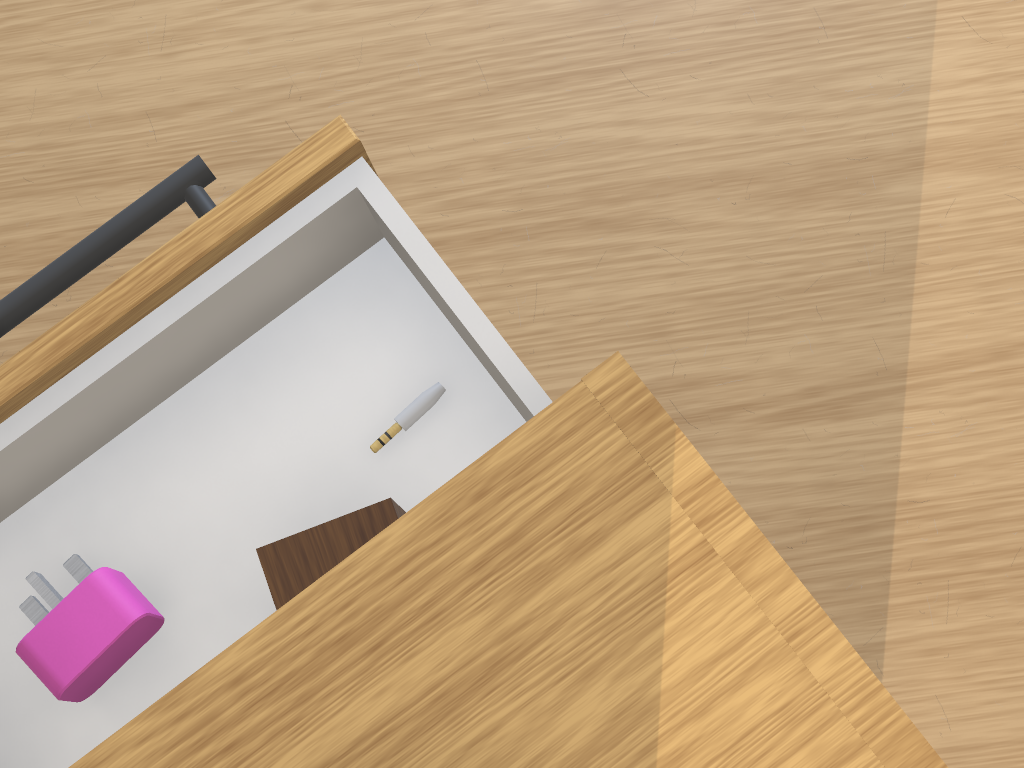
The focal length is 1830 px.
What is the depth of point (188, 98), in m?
1.055
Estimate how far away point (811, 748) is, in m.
0.560
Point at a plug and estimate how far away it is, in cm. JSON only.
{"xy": [85, 629], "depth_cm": 64.8}
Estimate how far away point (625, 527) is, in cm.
57.9
